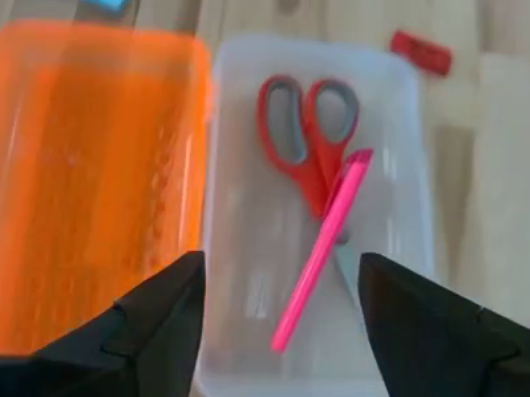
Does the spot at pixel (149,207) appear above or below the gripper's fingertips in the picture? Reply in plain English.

In the picture, the spot at pixel (149,207) is above the gripper's fingertips.

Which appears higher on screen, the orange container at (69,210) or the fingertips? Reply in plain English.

The orange container at (69,210) is higher in the frame.

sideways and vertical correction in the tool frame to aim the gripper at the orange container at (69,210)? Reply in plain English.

It's 12.5cm left and 4.4cm down.

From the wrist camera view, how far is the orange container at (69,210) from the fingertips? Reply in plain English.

20.4cm.

